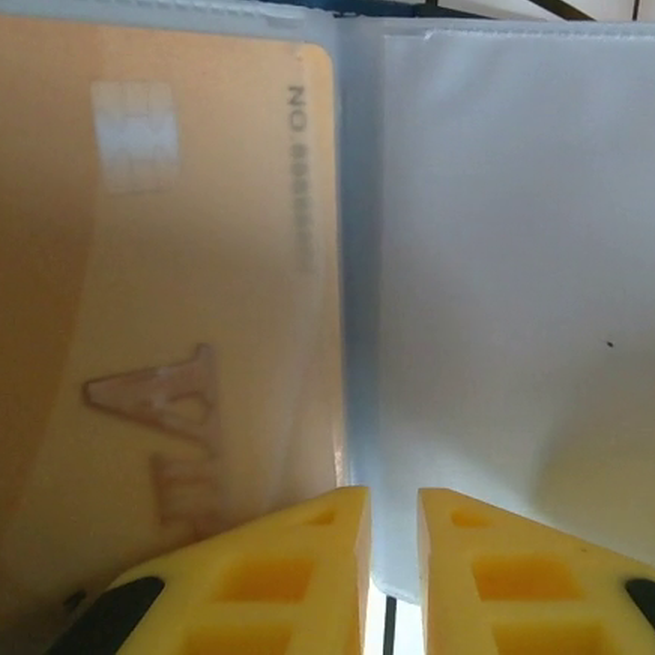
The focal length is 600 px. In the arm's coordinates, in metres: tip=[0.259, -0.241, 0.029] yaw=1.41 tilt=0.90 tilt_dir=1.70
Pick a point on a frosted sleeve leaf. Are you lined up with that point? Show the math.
Frosted sleeve leaf: pixel (555, 280)
Spot straight below the gripper: (373, 504)
Offset right in the picture ≈ 0.013 m
Offset up in the picture ≈ 0.038 m
Picture right, in the arm's axes = (cos(yaw), sin(yaw)) = (cos(1.41), sin(1.41)) = (0.160, 0.987)
Picture up, in the arm's axes = (-sin(yaw), cos(yaw)) = (-0.987, 0.160)
Move = offset right × picture right + offset up × picture up = 0.013 × (0.160, 0.987) + 0.038 × (-0.987, 0.160) = (-0.035, 0.019) m
Target = tip + move = (0.259, -0.241) + (-0.035, 0.019) = (0.224, -0.222) m
Length of the move = √((-0.035)² + 0.019²) = 0.040 m
Lined up (within 0.02 m)? 0.040 ≥ 0.02, so no
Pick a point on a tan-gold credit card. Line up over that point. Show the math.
Tan-gold credit card: pixel (120, 311)
Spot straight below the gripper: (373, 504)
Offset right in the picture ≈ -0.036 m
Offset up in the picture ≈ 0.039 m
Picture right, in the arm's axes = (cos(yaw), sin(yaw)) = (cos(1.41), sin(1.41)) = (0.160, 0.987)
Picture up, in the arm's axes = (-sin(yaw), cos(yaw)) = (-0.987, 0.160)
Move = offset right × picture right + offset up × picture up = -0.036 × (0.160, 0.987) + 0.039 × (-0.987, 0.160) = (-0.044, -0.029) m
Target = tip + move = (0.259, -0.241) + (-0.044, -0.029) = (0.215, -0.270) m
Length of the move = √((-0.044)² + (-0.029)²) = 0.053 m
Already lined up (within 0.02 m)? 0.053 ≥ 0.02, so no
